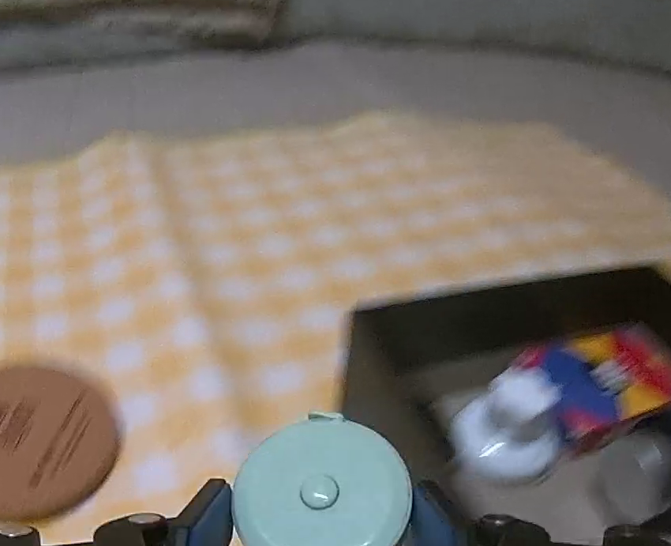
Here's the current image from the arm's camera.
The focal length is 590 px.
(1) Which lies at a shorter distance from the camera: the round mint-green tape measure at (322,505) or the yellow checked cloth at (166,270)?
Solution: That's the round mint-green tape measure.
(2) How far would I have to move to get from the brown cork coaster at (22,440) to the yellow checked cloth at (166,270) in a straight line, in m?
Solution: About 0.144 m apart.
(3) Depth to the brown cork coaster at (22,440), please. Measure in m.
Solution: Its depth is about 0.232 m.
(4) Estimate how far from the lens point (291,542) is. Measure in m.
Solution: Looks like 0.121 m.
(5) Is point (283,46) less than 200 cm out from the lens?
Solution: yes
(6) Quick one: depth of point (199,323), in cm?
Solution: Somewhere near 31.4 cm.
